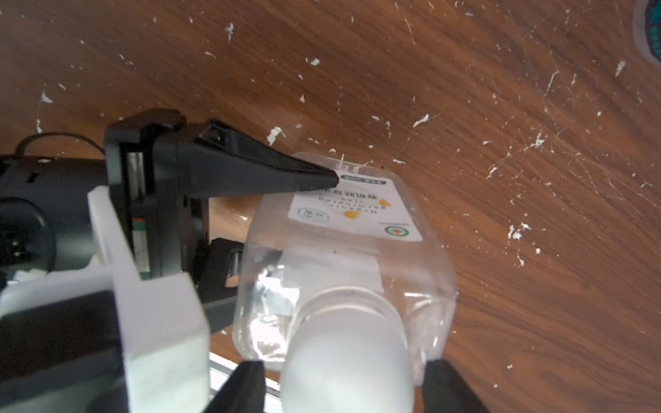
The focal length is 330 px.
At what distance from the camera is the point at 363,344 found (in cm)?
10.2

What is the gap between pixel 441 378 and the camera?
3.53 inches

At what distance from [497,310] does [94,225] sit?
30.8cm

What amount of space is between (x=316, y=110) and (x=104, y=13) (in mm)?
149

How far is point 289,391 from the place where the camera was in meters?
0.103

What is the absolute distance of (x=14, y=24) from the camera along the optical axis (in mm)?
210

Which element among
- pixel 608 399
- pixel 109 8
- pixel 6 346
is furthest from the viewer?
pixel 608 399

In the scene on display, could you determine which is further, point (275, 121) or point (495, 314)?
point (495, 314)

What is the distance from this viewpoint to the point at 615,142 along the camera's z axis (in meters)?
0.256

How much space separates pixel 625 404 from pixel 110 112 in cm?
53.3

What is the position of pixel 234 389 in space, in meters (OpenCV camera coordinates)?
(-0.023, 0.040, 0.081)

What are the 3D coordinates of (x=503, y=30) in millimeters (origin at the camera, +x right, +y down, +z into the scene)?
(119, -114, 225)

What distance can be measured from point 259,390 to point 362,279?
0.163 feet

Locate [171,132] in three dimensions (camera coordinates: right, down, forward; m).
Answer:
(-0.073, -0.032, 0.152)

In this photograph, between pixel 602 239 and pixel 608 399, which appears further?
pixel 608 399

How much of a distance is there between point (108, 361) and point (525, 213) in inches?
11.28

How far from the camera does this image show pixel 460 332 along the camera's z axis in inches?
12.26

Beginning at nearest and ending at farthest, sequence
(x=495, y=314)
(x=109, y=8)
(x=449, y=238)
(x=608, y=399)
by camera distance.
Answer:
1. (x=109, y=8)
2. (x=449, y=238)
3. (x=495, y=314)
4. (x=608, y=399)

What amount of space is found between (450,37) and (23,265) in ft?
0.873

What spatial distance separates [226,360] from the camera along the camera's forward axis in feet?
1.022

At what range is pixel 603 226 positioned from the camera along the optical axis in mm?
281

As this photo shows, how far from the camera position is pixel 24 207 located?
141 millimetres

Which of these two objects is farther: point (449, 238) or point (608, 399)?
point (608, 399)
